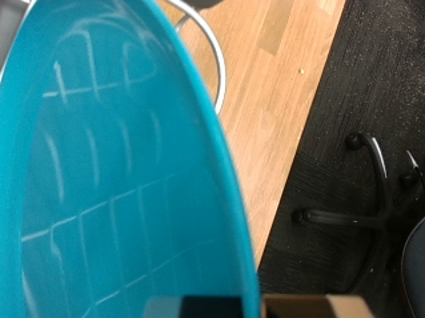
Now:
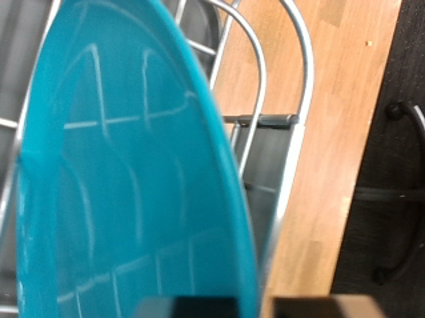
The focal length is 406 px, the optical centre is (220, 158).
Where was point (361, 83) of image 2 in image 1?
[293, 104]
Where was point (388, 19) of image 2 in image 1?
[320, 52]
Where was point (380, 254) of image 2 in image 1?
[333, 277]
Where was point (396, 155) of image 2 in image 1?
[353, 182]
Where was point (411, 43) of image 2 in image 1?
[372, 80]
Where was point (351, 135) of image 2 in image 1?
[281, 147]
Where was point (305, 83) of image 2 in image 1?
[219, 91]
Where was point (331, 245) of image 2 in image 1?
[258, 241]
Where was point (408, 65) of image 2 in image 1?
[369, 100]
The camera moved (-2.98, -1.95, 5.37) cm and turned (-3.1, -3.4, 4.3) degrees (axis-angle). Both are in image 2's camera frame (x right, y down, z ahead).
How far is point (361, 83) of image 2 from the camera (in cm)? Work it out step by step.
Same point in image 1: (293, 104)
Lens distortion: small
With the camera's turn undone = (293, 104) rotated by (3.1, 3.4, -4.3) degrees = (314, 74)
Shift in x = 314 − 361 = -47 px
Pixels from centre = 314 − 220 = 94 px
Depth = (focal length × move right − pixels from centre × move ahead) / shift = (406 × (-2.98) − 94 × 5.37) / (-47) = (-1209.88 − 504.78) / (-47) = -1714.66 / (-47) = 36.5 cm
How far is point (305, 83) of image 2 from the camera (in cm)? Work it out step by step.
Same point in image 1: (219, 91)
Lens distortion: small
With the camera's turn undone = (219, 91) rotated by (3.1, 3.4, -4.3) degrees = (237, 67)
Shift in x = 237 − 305 = -68 px
Pixels from centre = 237 − 220 = 17 px
Depth = (focal length × move right − pixels from centre × move ahead) / shift = (406 × (-2.98) − 17 × 5.37) / (-68) = (-1209.88 − 91.29) / (-68) = -1301.17 / (-68) = 19.1 cm
